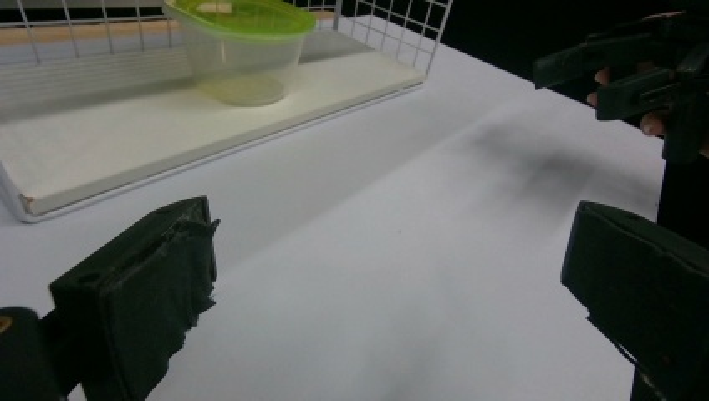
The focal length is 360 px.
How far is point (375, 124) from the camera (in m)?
0.341
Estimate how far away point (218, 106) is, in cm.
28.0
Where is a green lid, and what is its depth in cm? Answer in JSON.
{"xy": [261, 20], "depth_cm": 29.3}
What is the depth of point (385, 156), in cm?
30.3
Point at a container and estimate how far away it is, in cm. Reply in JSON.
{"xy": [244, 35], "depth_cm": 23.8}
